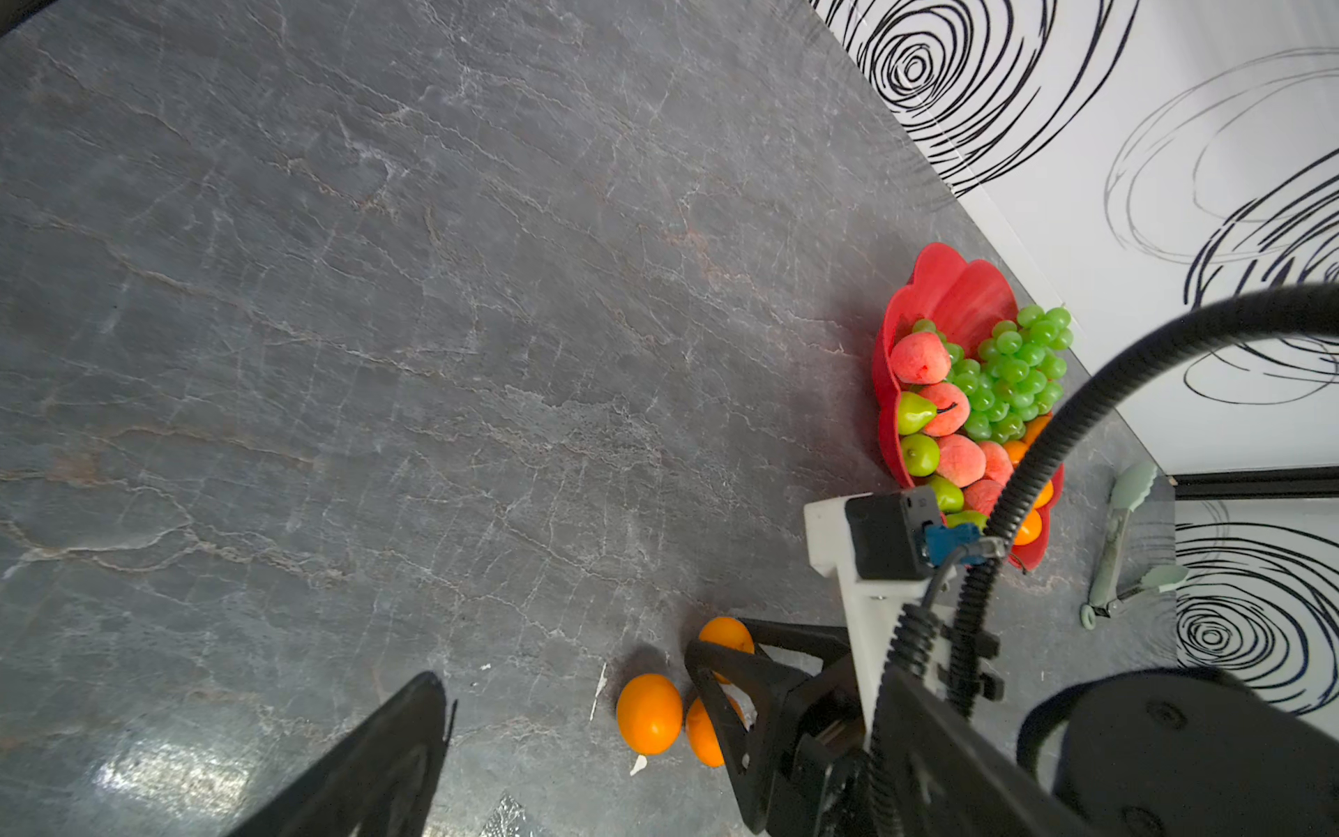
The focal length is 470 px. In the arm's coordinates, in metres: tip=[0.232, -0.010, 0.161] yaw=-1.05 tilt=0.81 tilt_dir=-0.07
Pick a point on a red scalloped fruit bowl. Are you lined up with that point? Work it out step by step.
Red scalloped fruit bowl: at (959, 294)
Going straight down, the gripper lands at: (502, 588)
Error right in the image: about 0.378 m
Error up in the image: about 0.214 m
Image right, in the arm's axes = (cos(yaw), sin(yaw)) = (cos(-1.05), sin(-1.05)) = (0.498, -0.867)
Image up, in the arm's axes = (-sin(yaw), cos(yaw)) = (0.867, 0.498)
Move = error right * image right + error up * image up = 0.378 * (0.498, -0.867) + 0.214 * (0.867, 0.498) = (0.374, -0.221) m
Target = tip + move = (0.232, -0.010) + (0.374, -0.221) = (0.606, -0.231) m
Distance to move = sqrt(0.374^2 + (-0.221)^2) = 0.434 m
Lined up (within 0.02 m)? 0.434 >= 0.02, so no
